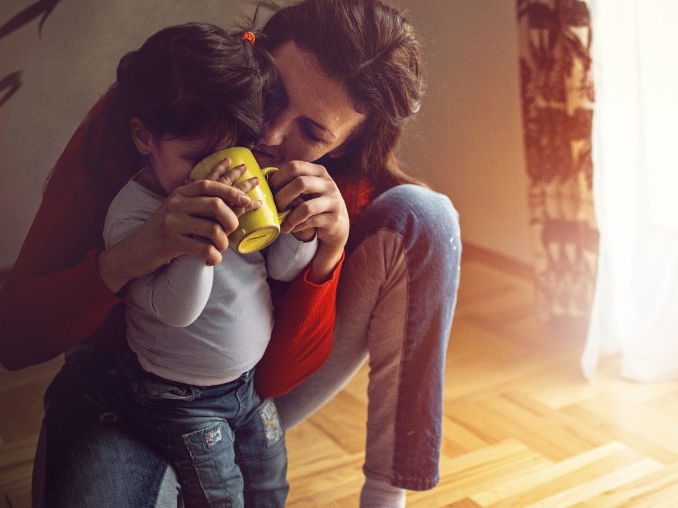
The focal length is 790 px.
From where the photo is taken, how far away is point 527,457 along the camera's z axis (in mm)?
1197

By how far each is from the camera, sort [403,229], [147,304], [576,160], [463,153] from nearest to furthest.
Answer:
[147,304] → [403,229] → [463,153] → [576,160]

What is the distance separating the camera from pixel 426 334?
0.92 m

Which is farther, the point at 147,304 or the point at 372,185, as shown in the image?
the point at 372,185

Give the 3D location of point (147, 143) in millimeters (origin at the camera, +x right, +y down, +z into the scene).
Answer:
(-180, -104, 744)

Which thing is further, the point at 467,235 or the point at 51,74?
the point at 467,235

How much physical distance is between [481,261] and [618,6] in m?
0.60

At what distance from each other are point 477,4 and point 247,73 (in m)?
0.51

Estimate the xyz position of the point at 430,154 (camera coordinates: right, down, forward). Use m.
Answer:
(0.12, -0.13, 1.06)

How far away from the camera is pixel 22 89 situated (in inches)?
30.6

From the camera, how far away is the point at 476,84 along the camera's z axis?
1.15 meters

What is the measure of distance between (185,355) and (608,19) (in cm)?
96

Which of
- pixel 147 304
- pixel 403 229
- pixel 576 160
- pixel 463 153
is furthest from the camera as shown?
pixel 576 160

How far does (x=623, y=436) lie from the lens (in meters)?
1.26

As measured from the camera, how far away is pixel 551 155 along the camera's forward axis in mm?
1459

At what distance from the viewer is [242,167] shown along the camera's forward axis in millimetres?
687

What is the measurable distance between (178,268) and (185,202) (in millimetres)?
69

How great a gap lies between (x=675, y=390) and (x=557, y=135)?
50cm

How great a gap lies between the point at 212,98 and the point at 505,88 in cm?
73

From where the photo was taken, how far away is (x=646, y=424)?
1295 millimetres

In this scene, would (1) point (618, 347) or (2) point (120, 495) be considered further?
(1) point (618, 347)

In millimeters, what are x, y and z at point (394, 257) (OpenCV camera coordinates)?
(64, 4, 912)

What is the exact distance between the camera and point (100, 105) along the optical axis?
0.79 metres
